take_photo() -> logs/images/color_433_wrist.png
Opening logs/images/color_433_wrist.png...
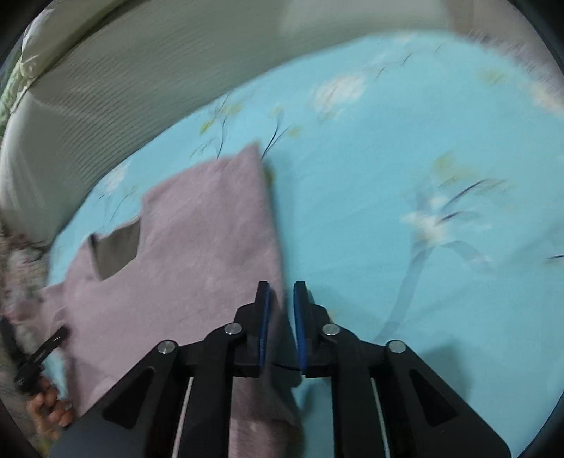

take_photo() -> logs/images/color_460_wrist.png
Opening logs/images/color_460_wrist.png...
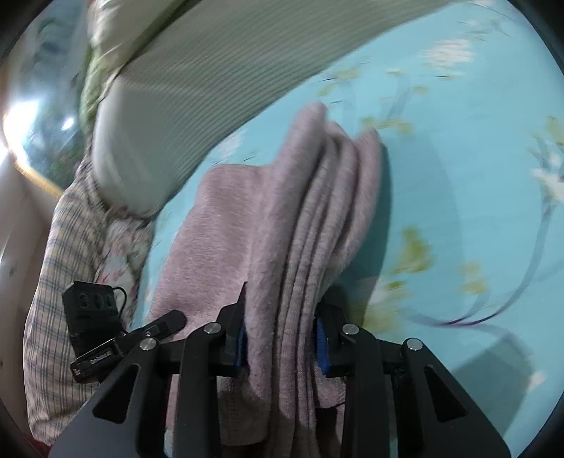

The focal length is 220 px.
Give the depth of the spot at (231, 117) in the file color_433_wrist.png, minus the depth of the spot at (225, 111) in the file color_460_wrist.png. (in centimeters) -13.0
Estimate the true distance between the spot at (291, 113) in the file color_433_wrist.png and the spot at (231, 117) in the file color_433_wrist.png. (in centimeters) 9.3
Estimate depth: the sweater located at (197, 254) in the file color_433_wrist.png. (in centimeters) 17.4
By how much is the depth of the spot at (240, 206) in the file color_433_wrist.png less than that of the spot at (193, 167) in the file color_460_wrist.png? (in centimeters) 35.5
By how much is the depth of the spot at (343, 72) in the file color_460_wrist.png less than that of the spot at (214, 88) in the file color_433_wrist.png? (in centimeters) 5.1
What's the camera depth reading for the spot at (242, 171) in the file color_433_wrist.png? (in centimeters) 17.8
